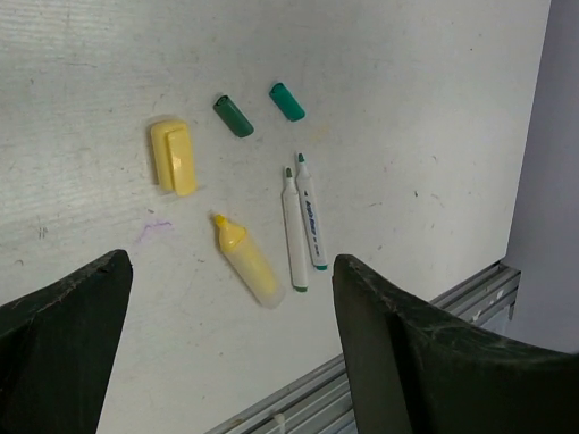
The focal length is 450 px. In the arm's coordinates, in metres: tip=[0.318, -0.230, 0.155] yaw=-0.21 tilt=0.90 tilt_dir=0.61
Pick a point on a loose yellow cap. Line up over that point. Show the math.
Loose yellow cap: at (173, 156)
Going straight down, the gripper lands at: (78, 191)
Offset right in the picture ≈ 0.051 m
Offset up in the picture ≈ 0.017 m
Picture right, in the arm's axes = (cos(yaw), sin(yaw)) = (cos(-0.21), sin(-0.21)) = (0.978, -0.208)
Picture up, in the arm's axes = (-sin(yaw), cos(yaw)) = (0.208, 0.978)
Move = offset right × picture right + offset up × picture up = 0.051 × (0.978, -0.208) + 0.017 × (0.208, 0.978) = (0.053, 0.006) m
New position = tip + move = (0.318, -0.230) + (0.053, 0.006) = (0.371, -0.224) m
Distance to move = √(0.053² + 0.006²) = 0.053 m
Lined up already (within 0.02 m)? 0.053 ≥ 0.02, so no
